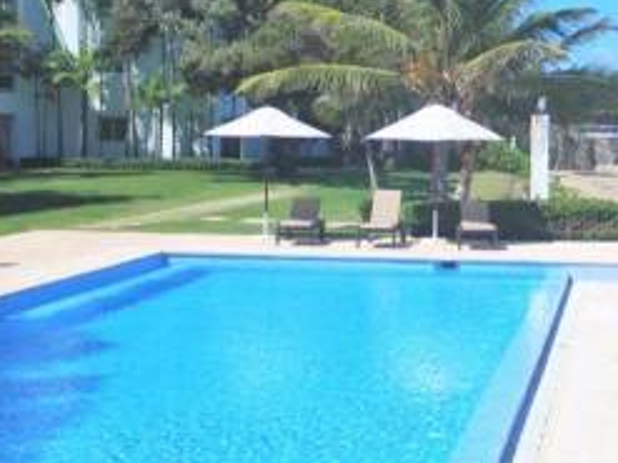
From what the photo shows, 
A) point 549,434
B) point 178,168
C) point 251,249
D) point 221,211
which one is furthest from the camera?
point 178,168

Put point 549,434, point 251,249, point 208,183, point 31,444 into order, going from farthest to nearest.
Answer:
point 208,183 > point 251,249 > point 31,444 > point 549,434

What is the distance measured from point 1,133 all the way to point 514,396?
3755 cm

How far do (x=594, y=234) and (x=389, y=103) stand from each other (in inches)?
171

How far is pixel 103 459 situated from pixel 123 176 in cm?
2819

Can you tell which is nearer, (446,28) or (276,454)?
(276,454)

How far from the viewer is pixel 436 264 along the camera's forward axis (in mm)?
14284

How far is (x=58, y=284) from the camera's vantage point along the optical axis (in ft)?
42.3

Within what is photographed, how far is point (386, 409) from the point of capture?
8.15 meters

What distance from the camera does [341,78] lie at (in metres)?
16.4

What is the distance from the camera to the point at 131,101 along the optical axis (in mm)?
43379

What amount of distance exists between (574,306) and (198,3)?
2675 cm

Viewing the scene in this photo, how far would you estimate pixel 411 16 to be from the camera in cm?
1643

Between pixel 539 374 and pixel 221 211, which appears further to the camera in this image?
pixel 221 211

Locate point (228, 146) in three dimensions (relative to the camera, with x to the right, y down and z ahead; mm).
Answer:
(-3667, -4093, 47916)

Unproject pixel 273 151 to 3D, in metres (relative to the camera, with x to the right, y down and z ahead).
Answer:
(-1.21, -2.97, 36.76)

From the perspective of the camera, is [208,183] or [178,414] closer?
[178,414]

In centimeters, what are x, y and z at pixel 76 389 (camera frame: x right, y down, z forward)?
(-193, 132, 918)

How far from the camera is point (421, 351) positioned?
1003 cm

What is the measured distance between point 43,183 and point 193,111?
571 inches

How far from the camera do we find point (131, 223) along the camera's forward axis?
1995 centimetres

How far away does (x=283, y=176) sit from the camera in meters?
33.2

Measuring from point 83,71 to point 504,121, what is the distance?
27.2 m
